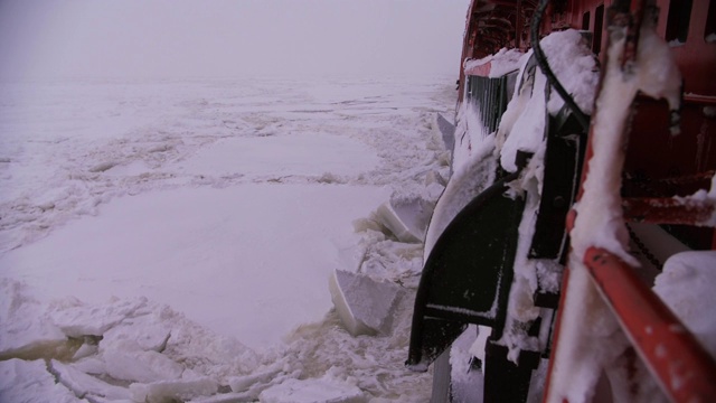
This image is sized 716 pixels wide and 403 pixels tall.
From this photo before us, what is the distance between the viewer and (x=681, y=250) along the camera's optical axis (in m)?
1.28

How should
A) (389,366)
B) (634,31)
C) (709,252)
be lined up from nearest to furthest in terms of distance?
(634,31) → (709,252) → (389,366)

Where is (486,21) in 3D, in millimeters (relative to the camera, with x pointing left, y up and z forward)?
(-2214, 3103, 7789)

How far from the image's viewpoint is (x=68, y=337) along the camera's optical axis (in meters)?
3.51

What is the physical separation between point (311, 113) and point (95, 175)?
9.92 m

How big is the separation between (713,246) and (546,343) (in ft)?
1.62

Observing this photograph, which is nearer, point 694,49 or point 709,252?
point 709,252

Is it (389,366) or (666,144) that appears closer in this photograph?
(666,144)

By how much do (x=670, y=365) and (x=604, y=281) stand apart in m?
0.21

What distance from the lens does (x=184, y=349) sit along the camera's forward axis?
11.0 ft

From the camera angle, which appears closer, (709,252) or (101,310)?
(709,252)

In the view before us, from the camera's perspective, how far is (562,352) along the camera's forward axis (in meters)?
0.93

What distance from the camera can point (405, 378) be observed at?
3.09 meters

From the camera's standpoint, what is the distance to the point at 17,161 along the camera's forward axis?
9.62 meters

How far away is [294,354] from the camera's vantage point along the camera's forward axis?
330cm

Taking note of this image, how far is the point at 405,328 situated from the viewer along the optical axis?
3545 mm

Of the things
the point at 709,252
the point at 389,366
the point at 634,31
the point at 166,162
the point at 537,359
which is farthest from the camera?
the point at 166,162

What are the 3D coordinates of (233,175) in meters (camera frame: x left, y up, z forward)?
(2.24, 0.47, 8.08)

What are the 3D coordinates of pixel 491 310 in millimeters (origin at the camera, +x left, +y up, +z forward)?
(-381, -311, 1286)

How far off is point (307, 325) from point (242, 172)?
5124mm

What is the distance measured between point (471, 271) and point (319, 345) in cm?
237

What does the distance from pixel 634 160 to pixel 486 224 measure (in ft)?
2.02

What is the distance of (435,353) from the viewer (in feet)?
4.73
